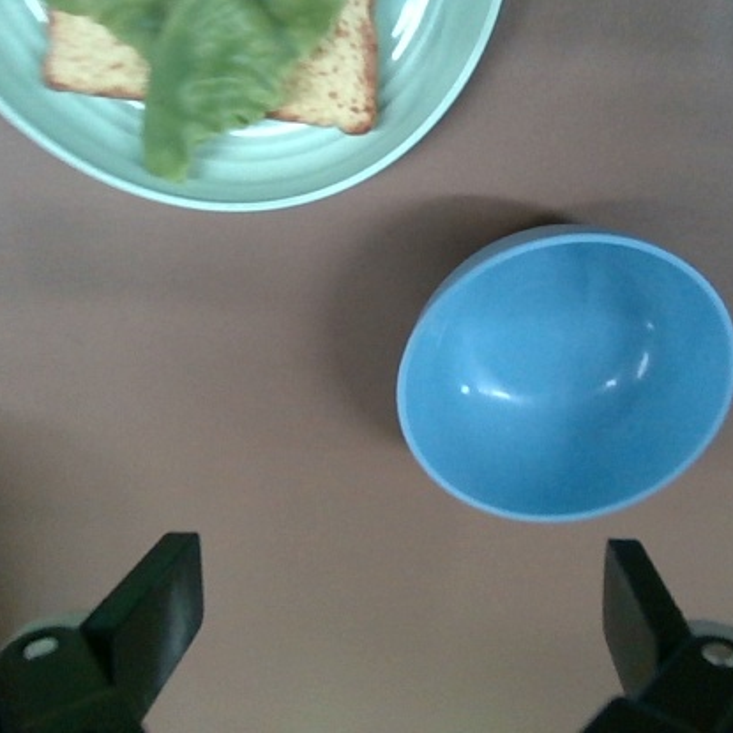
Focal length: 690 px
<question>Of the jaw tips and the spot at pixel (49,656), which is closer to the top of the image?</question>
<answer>The jaw tips.</answer>
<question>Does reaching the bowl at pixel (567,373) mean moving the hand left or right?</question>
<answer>Right.</answer>
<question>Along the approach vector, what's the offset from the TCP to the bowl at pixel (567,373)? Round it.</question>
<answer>6 in.</answer>
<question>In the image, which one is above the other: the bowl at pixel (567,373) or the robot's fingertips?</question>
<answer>The bowl at pixel (567,373).</answer>
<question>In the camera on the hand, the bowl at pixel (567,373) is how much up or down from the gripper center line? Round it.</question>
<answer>Up by 1 in.</answer>
